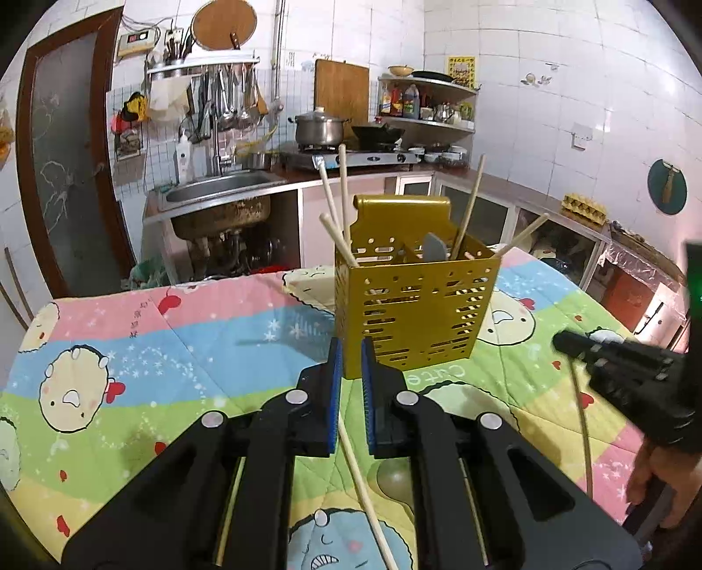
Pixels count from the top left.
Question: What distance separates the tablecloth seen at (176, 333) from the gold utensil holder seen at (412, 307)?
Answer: About 282 mm.

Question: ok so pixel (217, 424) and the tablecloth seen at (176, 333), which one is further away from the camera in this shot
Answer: The tablecloth seen at (176, 333).

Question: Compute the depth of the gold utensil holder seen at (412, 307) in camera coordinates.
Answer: About 232 mm.

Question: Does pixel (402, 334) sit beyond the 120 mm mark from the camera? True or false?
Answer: True.

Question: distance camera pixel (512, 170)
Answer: About 1574 mm.

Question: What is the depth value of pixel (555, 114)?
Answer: About 1143 mm.

